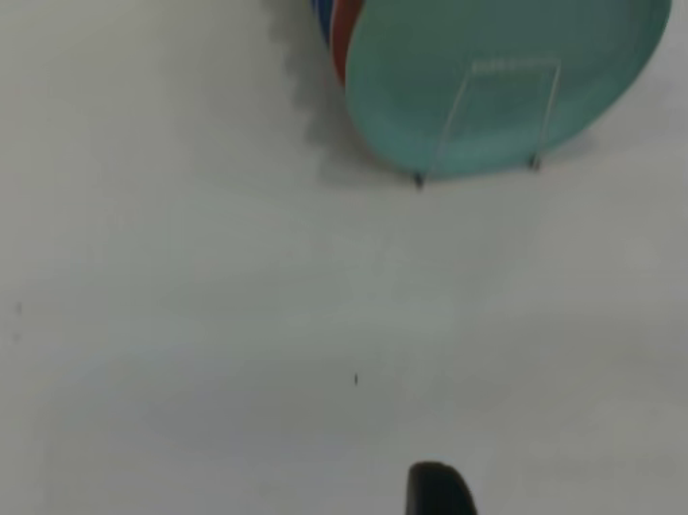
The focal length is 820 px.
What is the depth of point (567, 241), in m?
0.55
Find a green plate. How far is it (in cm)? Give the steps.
Pixel: (464, 86)
Endpoints: (347, 87), (627, 87)
Size in the image = 627 - 347 = 280 px
Real size ~ 18.6 cm
Distance = focal length * real size / size in the image = 820 * 18.6 / 280 = 54.5 cm
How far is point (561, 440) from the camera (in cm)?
48.1
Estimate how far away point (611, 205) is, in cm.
56.5
